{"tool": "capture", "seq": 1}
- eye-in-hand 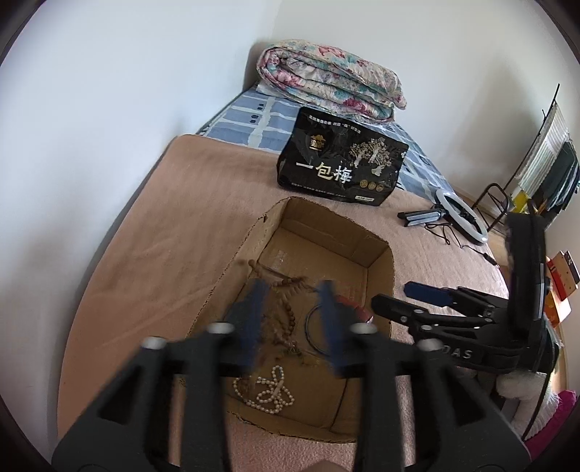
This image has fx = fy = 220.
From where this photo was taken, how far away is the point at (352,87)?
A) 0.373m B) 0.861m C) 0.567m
B
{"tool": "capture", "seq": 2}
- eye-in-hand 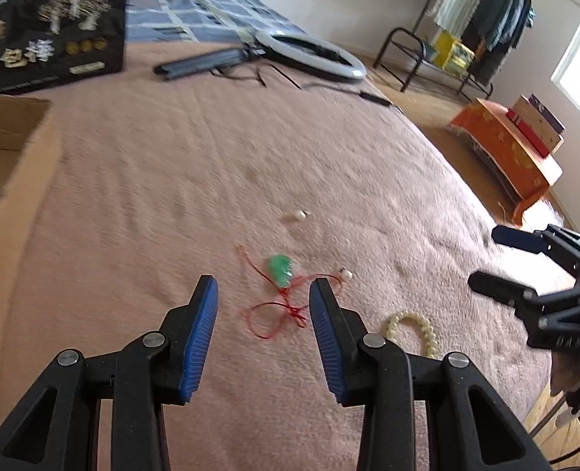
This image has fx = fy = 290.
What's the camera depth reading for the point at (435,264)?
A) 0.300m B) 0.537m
A
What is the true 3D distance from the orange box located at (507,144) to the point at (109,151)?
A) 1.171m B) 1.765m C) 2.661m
B
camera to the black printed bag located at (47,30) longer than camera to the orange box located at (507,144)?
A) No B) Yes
A
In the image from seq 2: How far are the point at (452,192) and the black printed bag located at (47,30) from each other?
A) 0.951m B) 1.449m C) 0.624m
C
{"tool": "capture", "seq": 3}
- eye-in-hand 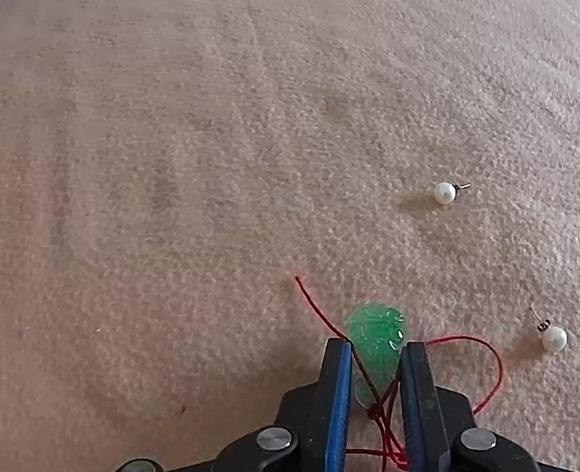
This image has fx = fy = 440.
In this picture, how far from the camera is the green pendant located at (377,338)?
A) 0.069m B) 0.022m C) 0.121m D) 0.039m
C
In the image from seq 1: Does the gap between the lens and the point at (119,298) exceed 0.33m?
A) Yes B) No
B
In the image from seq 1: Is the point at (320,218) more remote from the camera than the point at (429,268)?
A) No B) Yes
A
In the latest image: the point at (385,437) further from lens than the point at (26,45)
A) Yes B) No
B
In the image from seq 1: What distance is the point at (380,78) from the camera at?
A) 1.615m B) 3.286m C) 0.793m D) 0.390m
C
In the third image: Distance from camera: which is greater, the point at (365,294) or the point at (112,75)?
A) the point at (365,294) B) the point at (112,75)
B
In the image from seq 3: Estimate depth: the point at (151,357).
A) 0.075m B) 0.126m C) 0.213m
B
